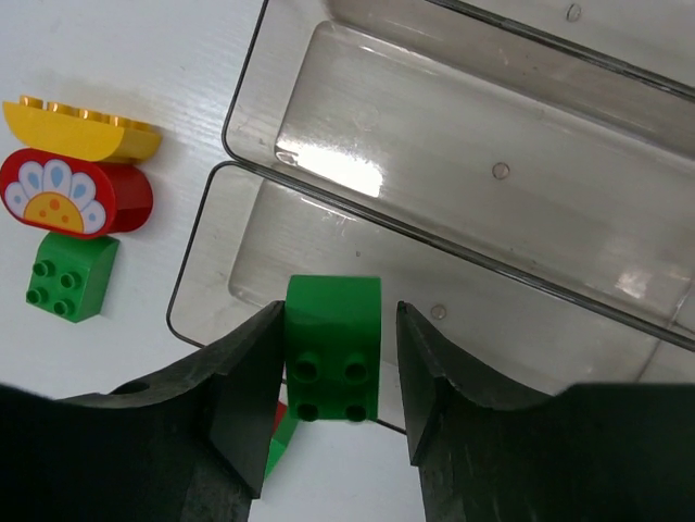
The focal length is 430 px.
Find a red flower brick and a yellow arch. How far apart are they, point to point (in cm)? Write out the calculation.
Red flower brick: at (65, 196), depth ≈ 20.4 cm
Yellow arch: at (81, 125), depth ≈ 19.8 cm
Offset in the image plane ≈ 3.4 cm
Depth offset = 20.4 − 19.8 = 0.6 cm
Distance = √(offset in the image plane² + depth offset²) = √(3.4² + 0.6²) = 3.5 cm
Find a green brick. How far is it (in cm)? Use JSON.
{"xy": [71, 277], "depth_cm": 22.4}
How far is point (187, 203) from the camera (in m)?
0.231
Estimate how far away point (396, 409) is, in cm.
23.6
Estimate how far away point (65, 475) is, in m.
0.044
